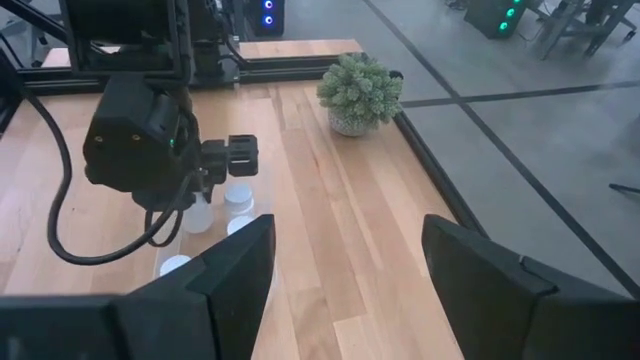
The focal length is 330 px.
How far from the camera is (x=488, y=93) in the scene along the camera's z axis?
8.362ft

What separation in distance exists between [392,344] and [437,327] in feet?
0.22

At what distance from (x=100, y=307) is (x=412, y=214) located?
0.53 metres

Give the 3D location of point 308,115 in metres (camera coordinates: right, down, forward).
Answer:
(-0.024, -0.132, 0.676)

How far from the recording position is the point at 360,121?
0.57 metres

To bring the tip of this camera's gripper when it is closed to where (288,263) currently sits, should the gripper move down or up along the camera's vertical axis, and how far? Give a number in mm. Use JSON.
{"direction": "down", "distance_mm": 100}

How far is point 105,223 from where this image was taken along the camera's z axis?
1.517 ft

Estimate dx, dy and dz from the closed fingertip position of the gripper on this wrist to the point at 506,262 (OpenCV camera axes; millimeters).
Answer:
(31, 0, -38)

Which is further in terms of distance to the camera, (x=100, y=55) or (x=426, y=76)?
(x=426, y=76)

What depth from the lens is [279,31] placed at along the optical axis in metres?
2.85

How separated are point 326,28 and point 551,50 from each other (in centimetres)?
224.1

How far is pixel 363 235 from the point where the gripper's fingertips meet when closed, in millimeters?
398

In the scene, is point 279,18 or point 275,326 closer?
point 275,326

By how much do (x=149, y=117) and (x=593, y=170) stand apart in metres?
2.56

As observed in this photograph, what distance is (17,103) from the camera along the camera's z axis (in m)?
0.61

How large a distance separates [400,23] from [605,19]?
6.498ft

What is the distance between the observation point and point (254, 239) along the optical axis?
83mm

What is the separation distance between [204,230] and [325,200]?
0.629ft

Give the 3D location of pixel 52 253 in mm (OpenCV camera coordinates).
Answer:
(-355, 99, 425)

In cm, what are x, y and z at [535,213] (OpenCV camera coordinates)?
(116.3, 18.6, 173.5)

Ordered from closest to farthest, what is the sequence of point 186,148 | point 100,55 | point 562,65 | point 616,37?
point 100,55 < point 186,148 < point 562,65 < point 616,37

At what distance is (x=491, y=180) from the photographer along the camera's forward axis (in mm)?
1876

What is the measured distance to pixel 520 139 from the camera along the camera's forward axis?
7.105 feet

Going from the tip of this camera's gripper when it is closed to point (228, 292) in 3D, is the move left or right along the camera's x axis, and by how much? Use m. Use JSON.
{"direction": "left", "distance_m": 0.029}

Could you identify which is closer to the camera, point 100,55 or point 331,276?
point 100,55

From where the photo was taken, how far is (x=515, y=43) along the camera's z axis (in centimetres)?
323.7

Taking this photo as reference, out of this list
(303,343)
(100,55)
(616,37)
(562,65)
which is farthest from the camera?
(616,37)
